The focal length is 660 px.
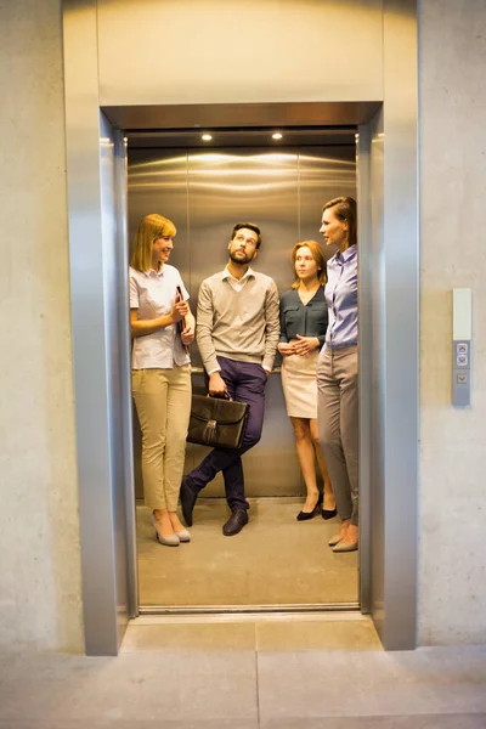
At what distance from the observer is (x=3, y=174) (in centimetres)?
252

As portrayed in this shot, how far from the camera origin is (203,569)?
3475mm

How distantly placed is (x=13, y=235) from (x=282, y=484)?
9.05 feet

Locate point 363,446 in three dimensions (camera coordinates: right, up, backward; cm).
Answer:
(52, -35, -283)

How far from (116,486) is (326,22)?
1.96 metres

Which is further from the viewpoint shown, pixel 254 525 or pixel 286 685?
pixel 254 525

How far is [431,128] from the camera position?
8.20 ft

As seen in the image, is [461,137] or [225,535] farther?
[225,535]

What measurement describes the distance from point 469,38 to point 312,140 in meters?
2.06

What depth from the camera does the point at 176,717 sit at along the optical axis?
2.22 meters

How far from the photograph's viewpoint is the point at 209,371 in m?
4.20

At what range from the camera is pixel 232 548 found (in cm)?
378

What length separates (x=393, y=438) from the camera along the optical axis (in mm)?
2576

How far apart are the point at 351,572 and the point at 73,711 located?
62.6 inches

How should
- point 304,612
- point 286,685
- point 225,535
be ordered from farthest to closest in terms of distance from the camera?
1. point 225,535
2. point 304,612
3. point 286,685

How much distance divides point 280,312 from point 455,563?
2148 millimetres

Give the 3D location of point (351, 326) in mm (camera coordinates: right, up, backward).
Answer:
(567, 200, -3428)

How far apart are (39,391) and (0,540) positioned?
62cm

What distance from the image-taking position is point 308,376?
14.1ft

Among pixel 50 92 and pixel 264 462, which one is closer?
pixel 50 92

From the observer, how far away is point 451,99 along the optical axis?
2.49 m

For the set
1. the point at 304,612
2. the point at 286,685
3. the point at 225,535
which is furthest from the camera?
the point at 225,535

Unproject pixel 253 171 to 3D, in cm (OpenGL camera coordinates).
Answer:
(7, 132, -452)
